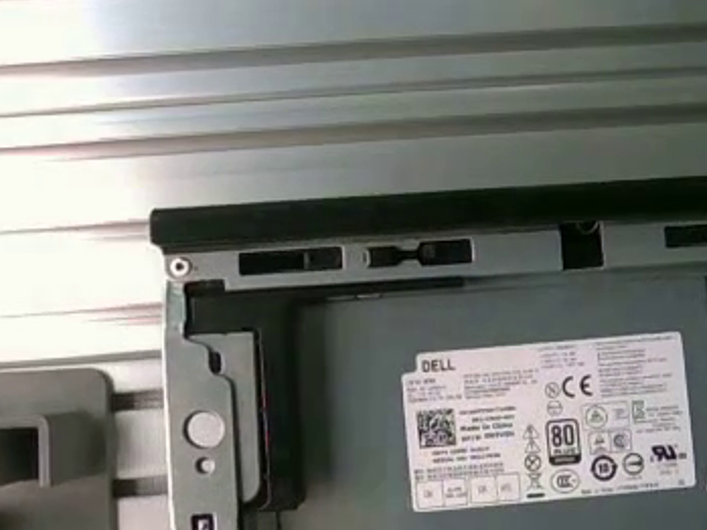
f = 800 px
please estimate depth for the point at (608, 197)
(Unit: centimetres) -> 20.7 centimetres
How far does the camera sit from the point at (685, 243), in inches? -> 8.1 inches
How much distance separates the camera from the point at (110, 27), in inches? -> 15.8 inches
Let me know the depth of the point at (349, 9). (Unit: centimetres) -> 39.6 centimetres
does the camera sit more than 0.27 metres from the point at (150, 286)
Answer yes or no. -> yes
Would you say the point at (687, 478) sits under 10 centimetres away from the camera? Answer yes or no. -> no
